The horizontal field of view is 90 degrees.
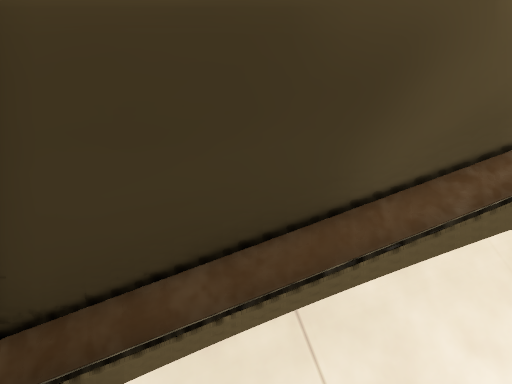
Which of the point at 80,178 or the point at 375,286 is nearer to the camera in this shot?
the point at 80,178

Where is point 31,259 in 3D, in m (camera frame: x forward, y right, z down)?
(0.218, -0.191, 0.058)

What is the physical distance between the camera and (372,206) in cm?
46.9

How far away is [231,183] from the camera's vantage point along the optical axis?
225 millimetres

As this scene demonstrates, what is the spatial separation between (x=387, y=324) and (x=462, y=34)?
0.51 metres

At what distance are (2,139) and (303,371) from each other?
54.1cm

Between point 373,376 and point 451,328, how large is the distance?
0.18 m

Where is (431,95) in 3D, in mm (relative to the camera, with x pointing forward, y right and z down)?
(213, 146, -80)

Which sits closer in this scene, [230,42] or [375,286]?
[230,42]

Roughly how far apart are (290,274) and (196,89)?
0.36m

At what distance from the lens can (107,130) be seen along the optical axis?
0.413 ft

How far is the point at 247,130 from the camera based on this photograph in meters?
0.17

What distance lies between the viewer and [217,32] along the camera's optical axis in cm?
10.2

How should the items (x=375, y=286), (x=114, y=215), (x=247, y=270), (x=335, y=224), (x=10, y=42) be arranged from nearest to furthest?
1. (x=10, y=42)
2. (x=114, y=215)
3. (x=247, y=270)
4. (x=335, y=224)
5. (x=375, y=286)

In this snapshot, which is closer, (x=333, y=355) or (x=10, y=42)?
(x=10, y=42)

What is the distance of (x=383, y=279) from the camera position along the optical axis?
1.746 ft

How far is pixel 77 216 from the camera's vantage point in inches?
7.26

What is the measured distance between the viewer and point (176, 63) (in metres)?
0.11

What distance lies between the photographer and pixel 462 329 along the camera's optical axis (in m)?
0.49

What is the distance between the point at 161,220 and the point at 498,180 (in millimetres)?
605

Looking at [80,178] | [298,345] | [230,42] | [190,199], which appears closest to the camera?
[230,42]

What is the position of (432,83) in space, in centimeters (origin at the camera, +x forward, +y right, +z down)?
(19.6, 13.5, -8.3)

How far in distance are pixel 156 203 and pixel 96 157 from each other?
75 millimetres
